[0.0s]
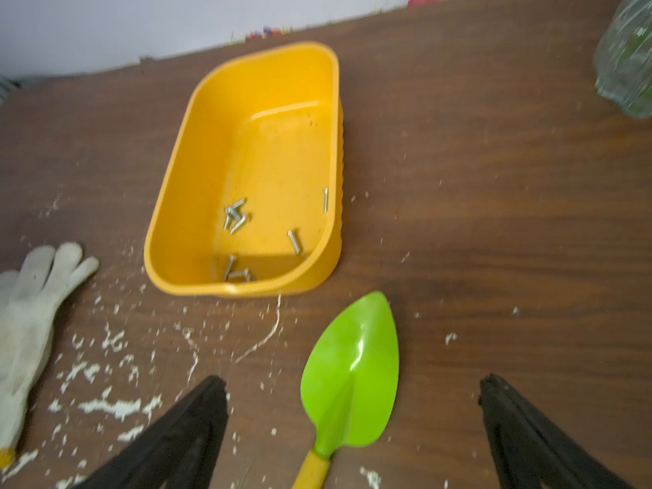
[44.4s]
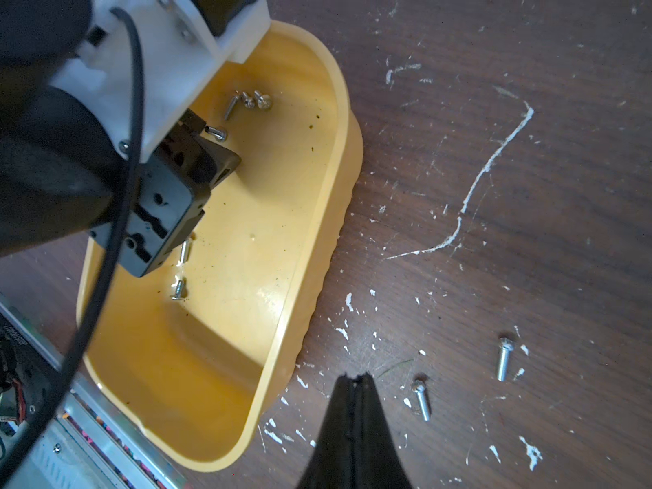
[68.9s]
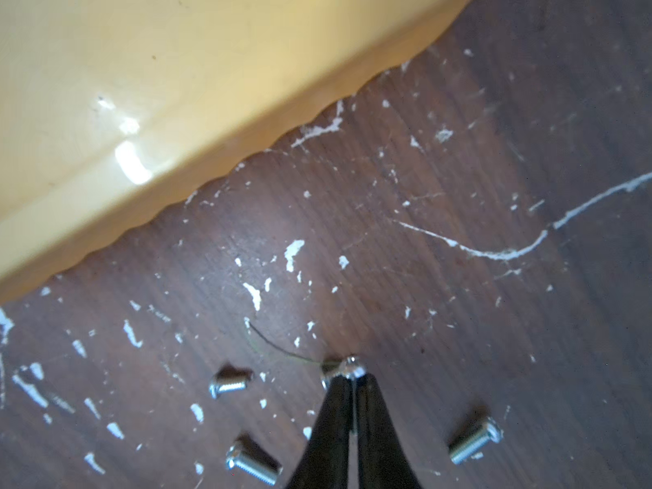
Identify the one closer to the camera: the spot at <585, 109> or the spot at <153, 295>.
the spot at <585, 109>
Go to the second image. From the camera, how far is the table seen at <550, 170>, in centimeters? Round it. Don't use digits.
fifteen centimetres
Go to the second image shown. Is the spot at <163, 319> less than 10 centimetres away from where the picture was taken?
no
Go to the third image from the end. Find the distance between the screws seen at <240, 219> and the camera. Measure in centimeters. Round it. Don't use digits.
thirty centimetres
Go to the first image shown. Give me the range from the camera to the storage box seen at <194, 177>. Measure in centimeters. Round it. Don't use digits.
twenty-nine centimetres
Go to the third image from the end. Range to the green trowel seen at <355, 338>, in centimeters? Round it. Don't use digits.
twenty-one centimetres
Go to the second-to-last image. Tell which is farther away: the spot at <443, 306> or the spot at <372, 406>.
the spot at <443, 306>
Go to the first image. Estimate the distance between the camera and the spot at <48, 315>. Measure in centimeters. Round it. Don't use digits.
thirty-one centimetres
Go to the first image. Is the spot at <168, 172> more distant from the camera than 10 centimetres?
yes
